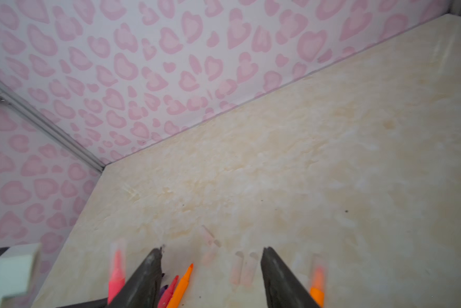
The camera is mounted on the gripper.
To bring the jaws onto the orange pen located at x=181, y=288 vertically in the wrist view, the gripper should travel 22.4 centimeters down.
Along where the gripper points, the separation between its tips and the orange pen located at x=181, y=288 is 10.8 centimeters.
For the fingers to line up with the orange pen located at x=181, y=288, the hand should shift 4.6 centimeters to the left.
